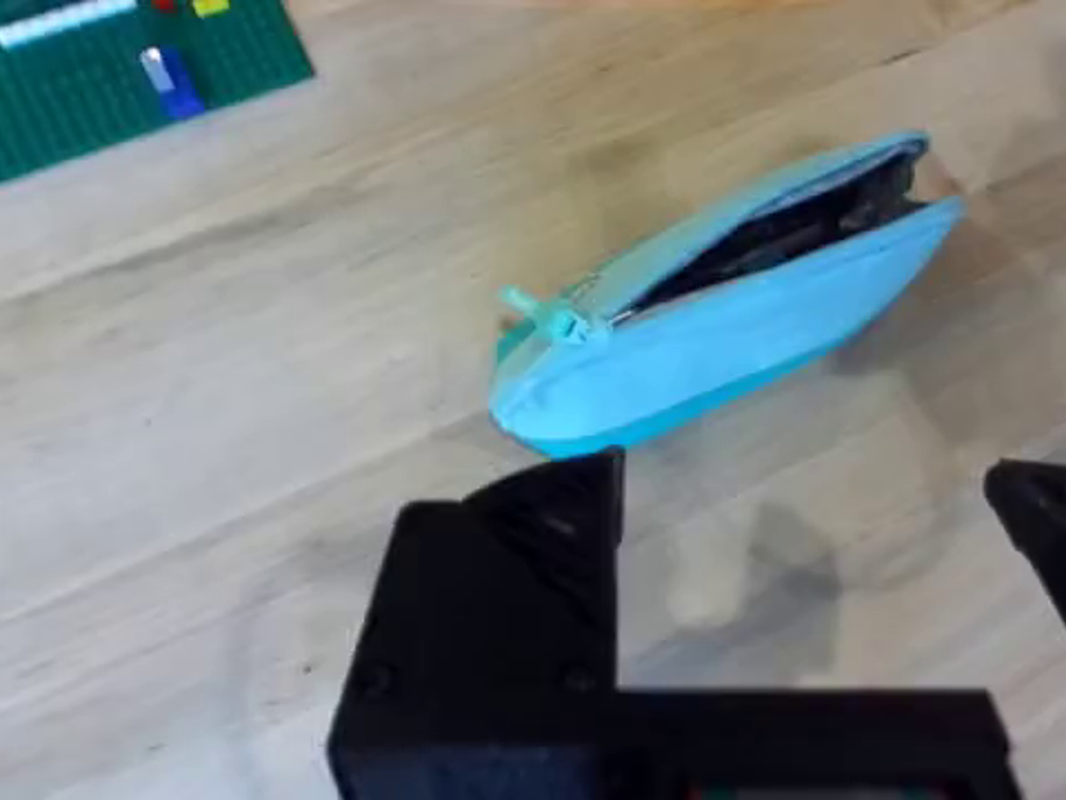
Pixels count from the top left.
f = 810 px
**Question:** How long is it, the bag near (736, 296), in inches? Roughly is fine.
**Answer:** I'd say 9 in.

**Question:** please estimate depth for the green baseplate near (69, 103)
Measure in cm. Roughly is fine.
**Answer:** Roughly 39 cm.

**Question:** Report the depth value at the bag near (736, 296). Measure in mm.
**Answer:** It's about 323 mm away.

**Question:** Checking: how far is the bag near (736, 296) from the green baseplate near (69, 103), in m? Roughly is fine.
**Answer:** Looks like 0.33 m.

